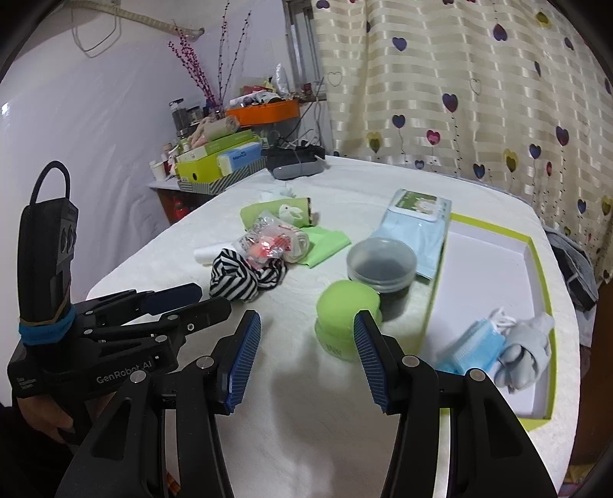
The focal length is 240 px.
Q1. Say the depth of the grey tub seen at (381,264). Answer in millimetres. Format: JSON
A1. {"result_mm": 216}

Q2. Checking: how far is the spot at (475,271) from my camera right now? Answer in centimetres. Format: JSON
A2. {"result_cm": 25.2}

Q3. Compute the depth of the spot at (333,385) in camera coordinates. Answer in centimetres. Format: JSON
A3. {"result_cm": 18.3}

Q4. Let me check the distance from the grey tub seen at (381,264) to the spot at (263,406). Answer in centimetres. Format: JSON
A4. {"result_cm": 17.0}

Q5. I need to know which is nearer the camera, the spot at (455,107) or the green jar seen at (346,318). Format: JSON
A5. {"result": "green jar seen at (346,318)"}

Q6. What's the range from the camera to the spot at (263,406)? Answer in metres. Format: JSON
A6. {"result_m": 0.174}

